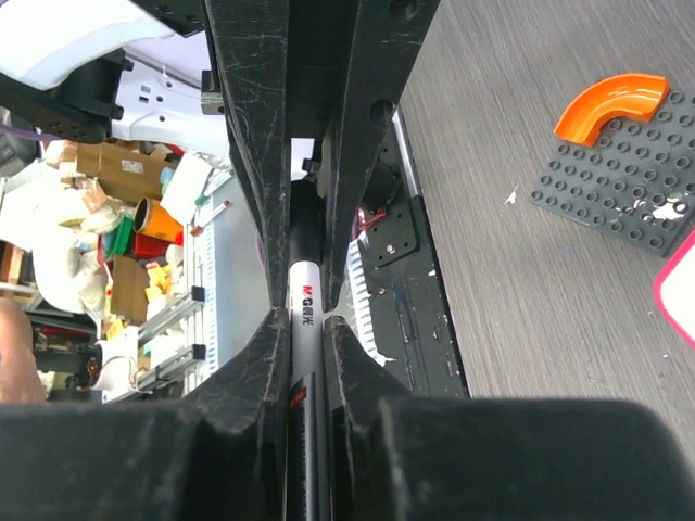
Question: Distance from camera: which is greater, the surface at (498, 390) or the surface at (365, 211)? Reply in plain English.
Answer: When the surface at (498, 390) and the surface at (365, 211) are compared by camera distance, the farther is the surface at (365, 211).

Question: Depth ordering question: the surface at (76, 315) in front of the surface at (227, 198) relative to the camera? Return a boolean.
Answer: false

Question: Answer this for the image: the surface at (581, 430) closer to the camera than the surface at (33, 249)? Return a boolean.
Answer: true

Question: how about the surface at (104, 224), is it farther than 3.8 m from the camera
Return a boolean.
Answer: false

